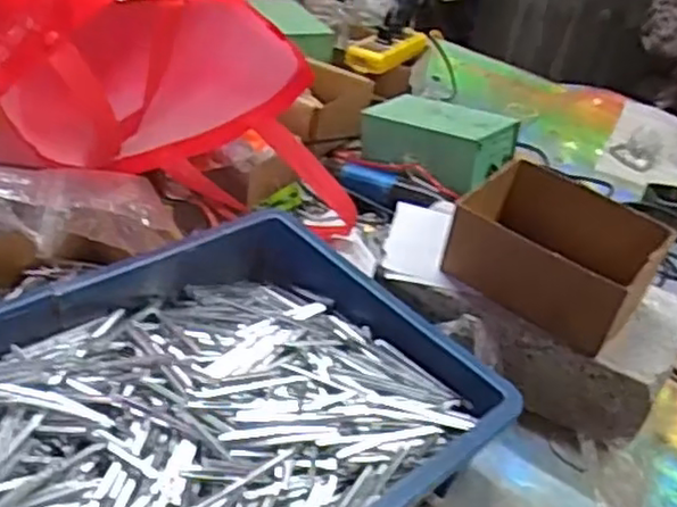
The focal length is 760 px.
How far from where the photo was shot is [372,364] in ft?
1.937

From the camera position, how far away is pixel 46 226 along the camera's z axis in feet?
1.942

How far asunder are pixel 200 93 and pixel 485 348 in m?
0.412

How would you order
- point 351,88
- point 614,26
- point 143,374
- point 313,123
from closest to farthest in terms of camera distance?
point 143,374, point 313,123, point 351,88, point 614,26

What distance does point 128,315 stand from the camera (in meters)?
0.588

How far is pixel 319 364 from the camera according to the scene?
580 mm

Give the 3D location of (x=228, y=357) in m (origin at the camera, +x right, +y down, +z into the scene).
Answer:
(-0.083, 0.078, 0.571)

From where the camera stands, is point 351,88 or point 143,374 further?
point 351,88

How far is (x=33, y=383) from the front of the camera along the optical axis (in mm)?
508

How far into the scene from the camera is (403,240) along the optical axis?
2.147 feet

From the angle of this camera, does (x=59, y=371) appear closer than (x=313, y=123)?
Yes

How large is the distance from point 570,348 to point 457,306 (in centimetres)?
9.4

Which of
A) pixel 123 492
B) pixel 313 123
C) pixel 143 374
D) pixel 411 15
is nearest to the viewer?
pixel 123 492

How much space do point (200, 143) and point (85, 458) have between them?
330 mm

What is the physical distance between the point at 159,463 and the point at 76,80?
29.9 cm

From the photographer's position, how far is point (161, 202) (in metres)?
0.676

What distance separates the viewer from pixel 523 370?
61.3 centimetres

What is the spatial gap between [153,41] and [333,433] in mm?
347

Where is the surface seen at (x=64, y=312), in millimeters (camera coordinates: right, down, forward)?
(-199, 43, 552)

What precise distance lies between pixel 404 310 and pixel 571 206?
0.180 m

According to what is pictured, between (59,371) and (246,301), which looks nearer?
(59,371)

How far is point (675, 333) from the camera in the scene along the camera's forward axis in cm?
61.5

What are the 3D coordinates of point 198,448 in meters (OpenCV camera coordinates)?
(-0.094, 0.131, 0.509)
